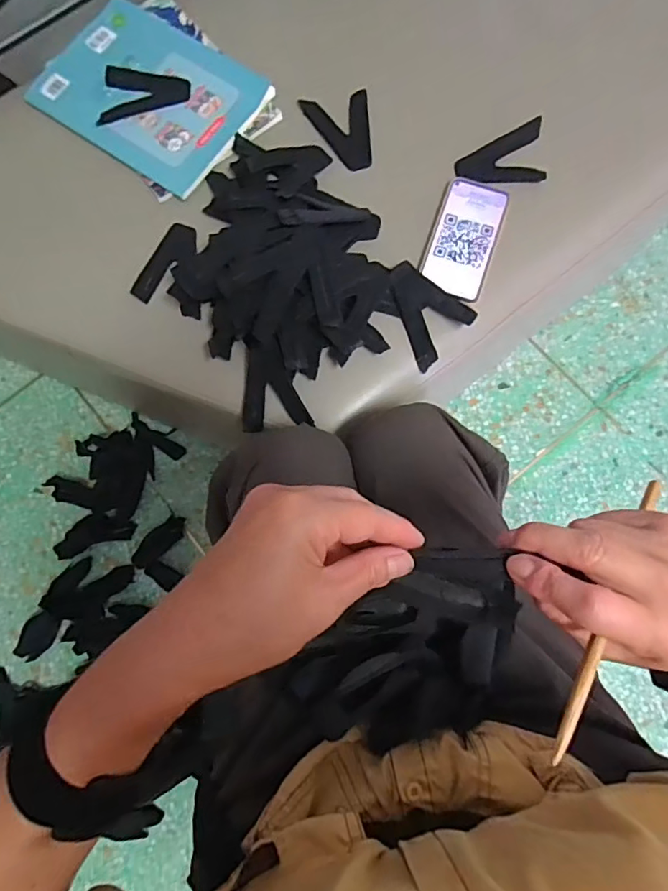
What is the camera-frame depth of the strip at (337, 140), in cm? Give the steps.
Opposite edges: (356, 91), (356, 172)
True size parallel to the image plane: about 9.8 cm
Size in pixels = 172 - 91 = 81 px
Focal length: about 530 px
Depth = focal length * true size / size in pixels = 530 * 9.8 / 81 = 64.1 cm
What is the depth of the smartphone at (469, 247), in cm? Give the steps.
Opposite edges: (481, 184), (445, 292)
True size parallel to the image plane: about 13.2 cm
Size in pixels = sqrt((481 - 445)^2 + (292 - 184)^2) = 114 px
Depth = focal length * true size / size in pixels = 530 * 13.2 / 114 = 61.4 cm
